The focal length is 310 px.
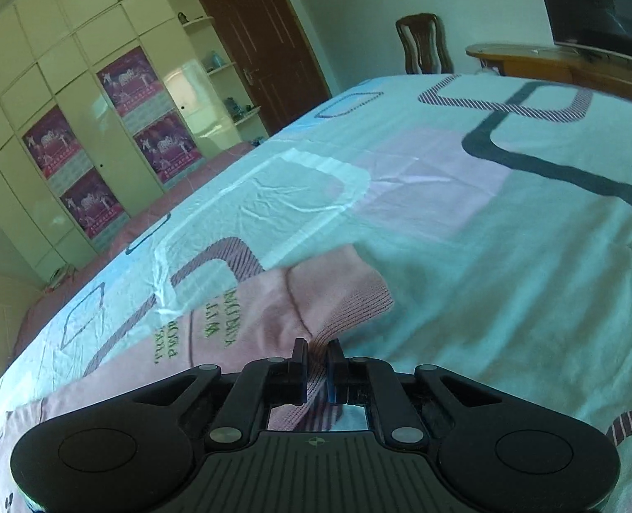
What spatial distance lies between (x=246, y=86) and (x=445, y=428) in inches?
122.61

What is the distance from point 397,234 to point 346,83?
10.351ft

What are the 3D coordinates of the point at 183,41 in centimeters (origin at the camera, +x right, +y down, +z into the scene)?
(-100.5, -165.4, 177.6)

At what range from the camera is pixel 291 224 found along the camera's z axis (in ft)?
0.95

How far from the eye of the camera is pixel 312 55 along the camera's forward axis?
2.75 meters

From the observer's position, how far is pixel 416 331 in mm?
158

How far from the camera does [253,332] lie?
0.20 metres

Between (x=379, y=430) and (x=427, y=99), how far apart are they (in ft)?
1.51

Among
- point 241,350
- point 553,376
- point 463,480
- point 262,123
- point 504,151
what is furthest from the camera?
point 262,123

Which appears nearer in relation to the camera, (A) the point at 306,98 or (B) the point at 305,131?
(B) the point at 305,131

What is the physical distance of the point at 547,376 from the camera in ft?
0.35

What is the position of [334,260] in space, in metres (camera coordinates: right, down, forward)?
(0.013, 0.003, 0.216)

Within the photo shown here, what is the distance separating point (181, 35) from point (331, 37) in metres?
1.46

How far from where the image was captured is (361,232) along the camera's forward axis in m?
0.24

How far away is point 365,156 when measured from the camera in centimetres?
33.2

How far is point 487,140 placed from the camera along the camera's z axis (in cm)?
25.9

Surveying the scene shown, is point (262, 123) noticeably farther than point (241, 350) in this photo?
Yes

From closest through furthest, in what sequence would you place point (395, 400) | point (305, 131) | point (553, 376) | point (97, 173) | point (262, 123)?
point (395, 400) → point (553, 376) → point (305, 131) → point (97, 173) → point (262, 123)

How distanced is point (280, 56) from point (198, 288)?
3097 mm

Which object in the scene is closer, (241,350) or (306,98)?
(241,350)

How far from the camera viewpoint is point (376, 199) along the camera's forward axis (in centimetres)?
26.1

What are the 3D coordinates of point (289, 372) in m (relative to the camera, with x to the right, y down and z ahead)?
(-0.009, 0.038, 0.096)

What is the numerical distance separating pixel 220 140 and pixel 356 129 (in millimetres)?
2178
